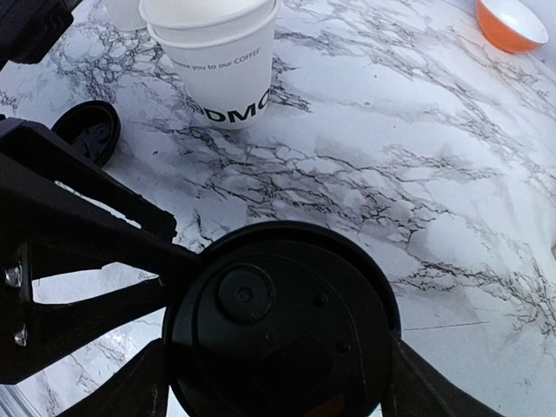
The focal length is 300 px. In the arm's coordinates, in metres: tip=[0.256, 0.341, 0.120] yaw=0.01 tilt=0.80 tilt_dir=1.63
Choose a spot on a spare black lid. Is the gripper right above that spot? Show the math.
Spare black lid: at (88, 130)
Spot straight below the gripper: (274, 357)
Error right in the picture ≈ -0.193 m
Error up in the picture ≈ 0.180 m
Picture right, in the arm's axes = (cos(yaw), sin(yaw)) = (cos(0.01), sin(0.01)) = (1.000, 0.010)
Picture up, in the arm's axes = (-sin(yaw), cos(yaw)) = (-0.010, 1.000)
Move = error right * picture right + error up * picture up = -0.193 * (1.000, 0.010) + 0.180 * (-0.010, 1.000) = (-0.195, 0.178) m
Goal = tip + move = (0.256, 0.341) + (-0.195, 0.178) = (0.061, 0.519) m
Distance to move = sqrt((-0.195)^2 + 0.178^2) = 0.264 m
Lined up (within 0.02 m)? 0.264 >= 0.02, so no
